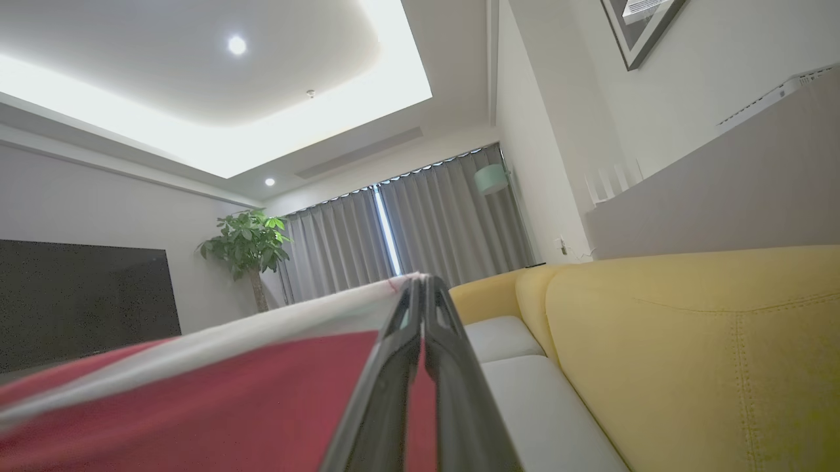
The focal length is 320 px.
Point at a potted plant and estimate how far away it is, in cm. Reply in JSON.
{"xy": [245, 245], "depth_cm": 309.0}
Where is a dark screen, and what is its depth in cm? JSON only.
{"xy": [86, 301], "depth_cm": 195.2}
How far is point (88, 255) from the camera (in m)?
2.034
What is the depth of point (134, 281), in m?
2.275
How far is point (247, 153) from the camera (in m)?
3.176
